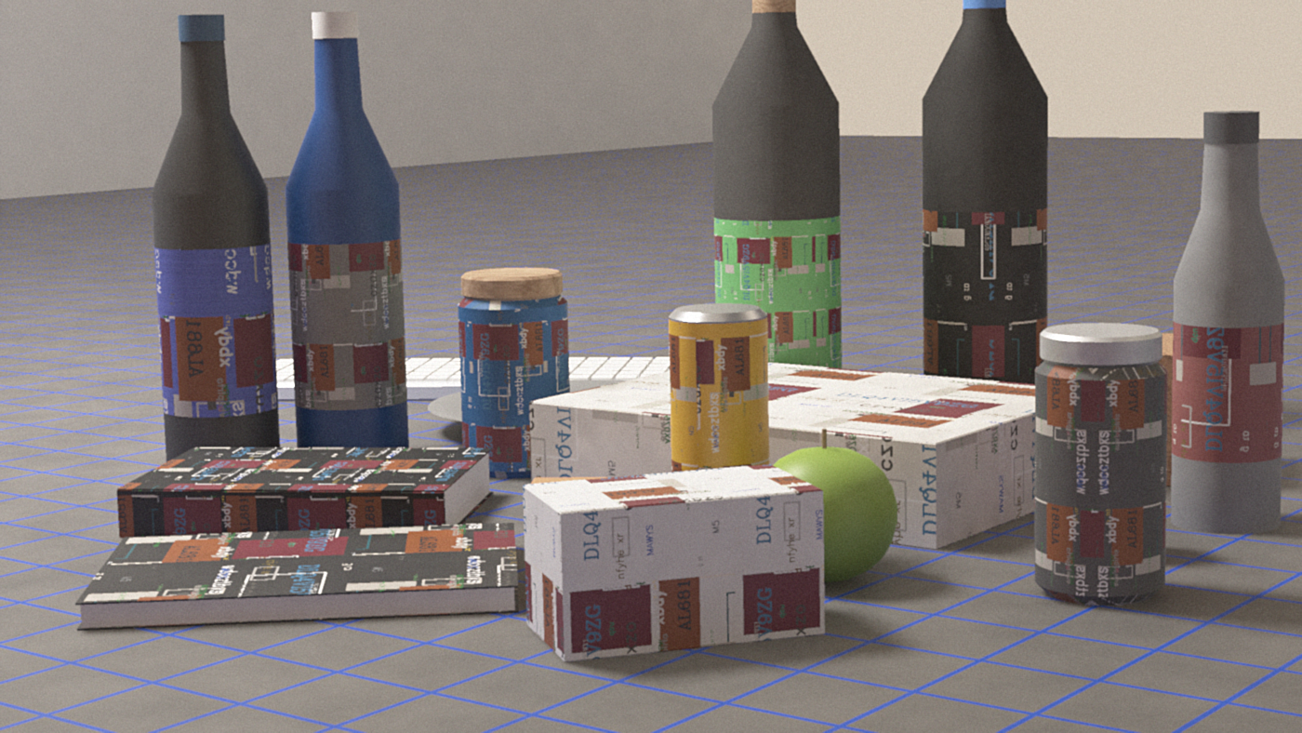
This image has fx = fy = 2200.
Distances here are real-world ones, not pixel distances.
A straight line from the spot at [381, 594] to the spot at [1043, 490] would be 12.9 in long.
The distance between the lens and the jar @ [1100, 463] is 41.4 in.
From the viewpoint of this photo, the spot at [381, 594] is 42.3 in away.
The spot at [174, 499] is at a depth of 49.7 in.
Between the bottle @ [779, 190] and the book @ [303, 490], the distance is 16.3 in.
The estimated depth of the book @ [303, 490] from the camera is 49.3 in.
